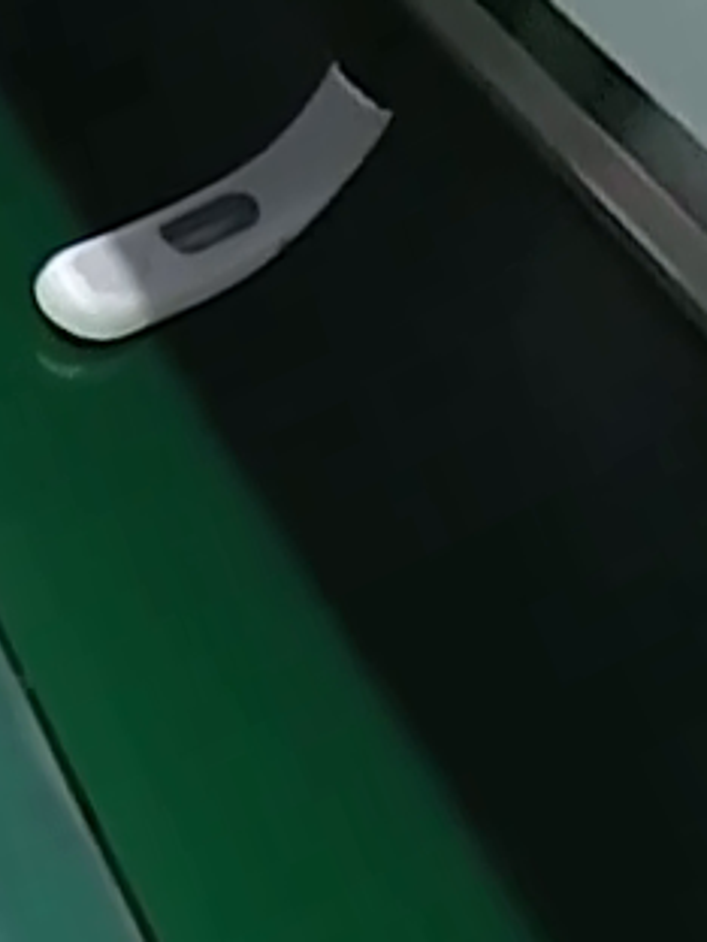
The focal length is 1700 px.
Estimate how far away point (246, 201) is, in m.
0.823
